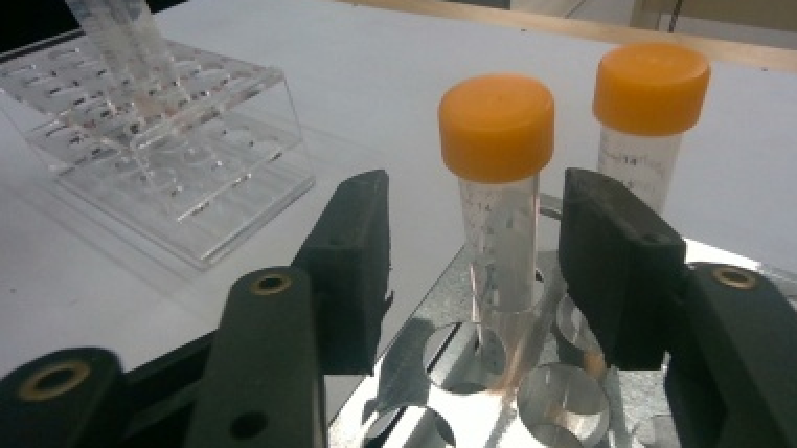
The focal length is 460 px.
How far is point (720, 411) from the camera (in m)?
0.062
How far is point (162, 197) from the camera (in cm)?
19.7
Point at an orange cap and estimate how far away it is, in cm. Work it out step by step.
Position in the image: (496, 107)
Edge pixels: (440, 128), (553, 128)
Size in pixels = 553 - 440 = 113 px
True size ≈ 2.0 cm
Depth = focal length · true size / size in pixels = 460 · 2.0 / 113 = 8.1 cm
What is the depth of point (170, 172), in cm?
20.3
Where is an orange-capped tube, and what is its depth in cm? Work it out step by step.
Position in the image: (653, 74)
Edge pixels: (595, 104), (680, 132)
Size in pixels = √((680 - 595)² + (132 - 104)²) = 89 px
True size ≈ 1.7 cm
Depth = focal length · true size / size in pixels = 460 · 1.7 / 89 = 8.8 cm
